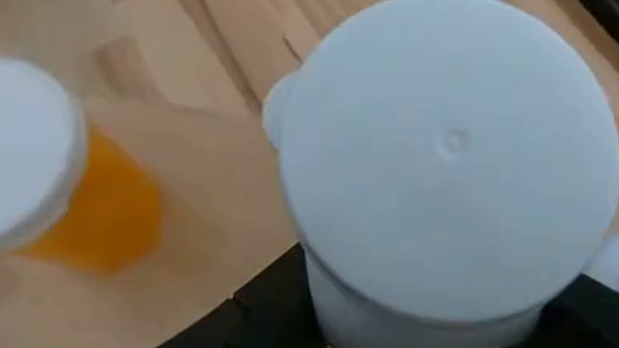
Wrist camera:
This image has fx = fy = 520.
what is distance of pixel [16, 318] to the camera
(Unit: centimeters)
Looks like 17.6 cm.

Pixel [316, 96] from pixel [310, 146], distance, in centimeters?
~0.6 cm

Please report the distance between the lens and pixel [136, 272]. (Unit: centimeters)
It's about 17.7 cm away.

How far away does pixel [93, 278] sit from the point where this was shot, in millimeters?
178 mm, roughly.

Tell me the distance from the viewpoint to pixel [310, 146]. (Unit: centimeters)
6.3 cm from the camera.

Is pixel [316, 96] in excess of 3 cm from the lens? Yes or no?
yes

